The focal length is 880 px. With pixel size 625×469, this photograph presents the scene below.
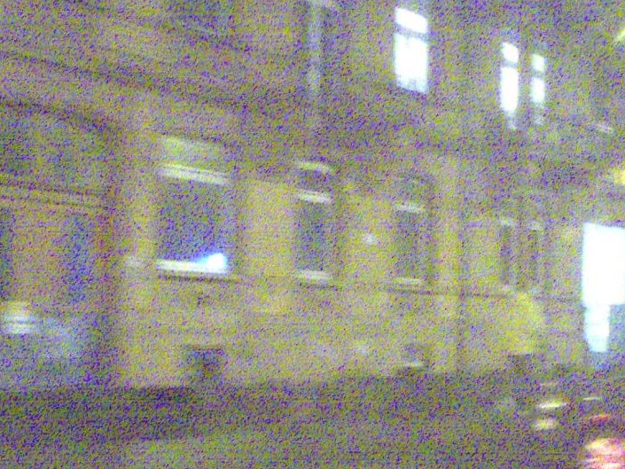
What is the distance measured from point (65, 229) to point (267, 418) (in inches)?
172

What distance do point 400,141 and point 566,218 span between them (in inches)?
277

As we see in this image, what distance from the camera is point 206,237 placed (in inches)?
777

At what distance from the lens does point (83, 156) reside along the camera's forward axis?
13.9 meters

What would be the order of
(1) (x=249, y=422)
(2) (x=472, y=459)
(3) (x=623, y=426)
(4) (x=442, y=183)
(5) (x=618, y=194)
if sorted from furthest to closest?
(5) (x=618, y=194) → (4) (x=442, y=183) → (1) (x=249, y=422) → (2) (x=472, y=459) → (3) (x=623, y=426)

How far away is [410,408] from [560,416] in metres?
4.25

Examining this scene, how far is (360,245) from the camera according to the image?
16.8 m

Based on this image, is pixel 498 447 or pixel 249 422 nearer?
pixel 498 447

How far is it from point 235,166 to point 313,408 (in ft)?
16.0

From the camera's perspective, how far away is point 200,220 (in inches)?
785

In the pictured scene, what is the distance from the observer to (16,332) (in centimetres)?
1214

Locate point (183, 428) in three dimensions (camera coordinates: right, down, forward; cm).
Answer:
(-142, 204, 941)

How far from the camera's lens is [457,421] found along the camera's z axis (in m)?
11.1

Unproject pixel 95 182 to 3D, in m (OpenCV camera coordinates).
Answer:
(-3.43, -0.79, 13.77)

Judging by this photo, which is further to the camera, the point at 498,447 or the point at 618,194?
the point at 618,194

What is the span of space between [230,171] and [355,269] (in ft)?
10.6

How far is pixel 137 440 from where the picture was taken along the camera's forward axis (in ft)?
27.9

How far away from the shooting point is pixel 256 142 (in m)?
15.1

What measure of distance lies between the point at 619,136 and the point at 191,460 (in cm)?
2012

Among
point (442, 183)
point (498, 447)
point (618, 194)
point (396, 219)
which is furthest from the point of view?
point (618, 194)

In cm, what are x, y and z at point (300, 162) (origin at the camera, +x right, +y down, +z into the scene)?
(-25, -123, 1604)

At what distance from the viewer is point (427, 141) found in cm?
1811

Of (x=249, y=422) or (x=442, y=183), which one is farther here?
(x=442, y=183)
